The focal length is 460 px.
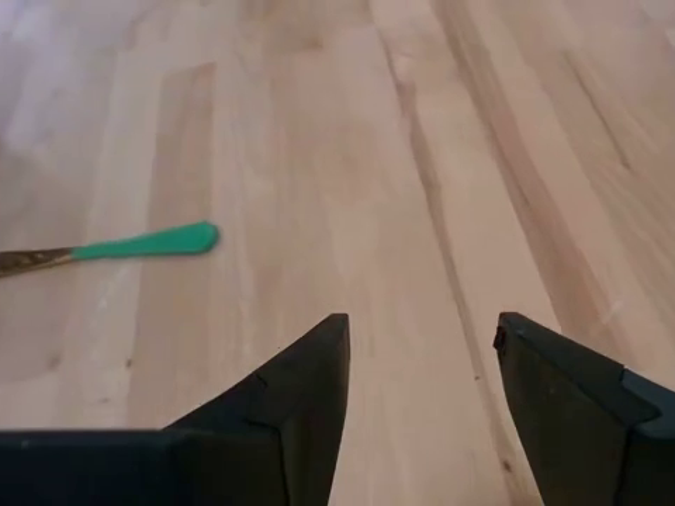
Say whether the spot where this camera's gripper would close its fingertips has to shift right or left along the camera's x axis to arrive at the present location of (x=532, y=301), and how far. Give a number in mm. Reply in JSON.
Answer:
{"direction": "right", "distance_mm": 79}

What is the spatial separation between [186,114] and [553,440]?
0.364 meters

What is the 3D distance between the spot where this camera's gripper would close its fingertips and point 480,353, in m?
0.128

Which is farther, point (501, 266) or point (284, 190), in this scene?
point (284, 190)

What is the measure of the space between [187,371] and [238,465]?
0.754 feet

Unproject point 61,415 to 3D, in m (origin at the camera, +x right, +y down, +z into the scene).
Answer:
(-0.153, 0.091, 0.268)

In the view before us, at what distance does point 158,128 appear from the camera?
0.373 m

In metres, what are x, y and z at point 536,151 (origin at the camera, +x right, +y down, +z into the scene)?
(0.123, -0.063, 0.272)

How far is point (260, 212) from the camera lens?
11.94 inches

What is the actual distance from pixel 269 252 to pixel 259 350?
0.205 feet

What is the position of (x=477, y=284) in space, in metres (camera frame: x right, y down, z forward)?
(0.076, 0.017, 0.239)

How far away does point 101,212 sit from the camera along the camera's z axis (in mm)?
341

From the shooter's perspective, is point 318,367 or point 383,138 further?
point 383,138

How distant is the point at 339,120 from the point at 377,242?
0.107 metres

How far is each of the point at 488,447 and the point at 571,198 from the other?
145 mm

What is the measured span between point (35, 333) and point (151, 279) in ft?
0.257

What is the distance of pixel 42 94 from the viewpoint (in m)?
0.437

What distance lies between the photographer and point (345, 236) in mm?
277

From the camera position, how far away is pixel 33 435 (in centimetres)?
3.8

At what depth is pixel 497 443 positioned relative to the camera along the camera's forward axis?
0.200 meters

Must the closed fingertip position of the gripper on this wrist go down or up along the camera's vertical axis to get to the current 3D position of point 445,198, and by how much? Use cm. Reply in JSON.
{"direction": "up", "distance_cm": 5.3}

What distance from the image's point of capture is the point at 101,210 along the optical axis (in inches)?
13.51

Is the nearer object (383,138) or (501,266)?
(501,266)

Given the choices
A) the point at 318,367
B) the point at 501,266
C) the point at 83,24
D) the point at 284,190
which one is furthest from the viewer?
the point at 83,24

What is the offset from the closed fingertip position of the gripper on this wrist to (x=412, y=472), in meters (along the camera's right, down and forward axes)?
(0.013, 0.080, 0.096)

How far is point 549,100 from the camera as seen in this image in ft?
0.946

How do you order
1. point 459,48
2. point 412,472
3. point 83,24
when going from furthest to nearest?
point 83,24 > point 459,48 > point 412,472
